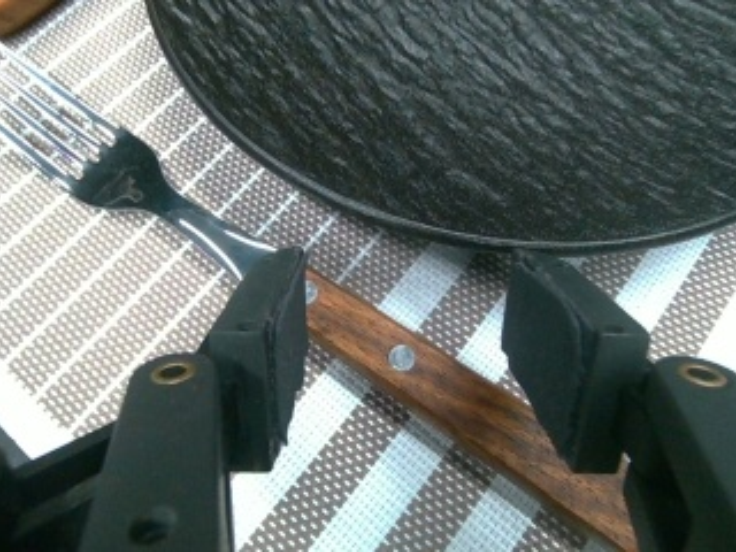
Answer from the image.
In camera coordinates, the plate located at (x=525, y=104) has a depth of 134 mm.
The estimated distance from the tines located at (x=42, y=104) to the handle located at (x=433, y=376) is 139 mm.
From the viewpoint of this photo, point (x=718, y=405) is 60 mm away.
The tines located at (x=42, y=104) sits 149 mm from the camera.
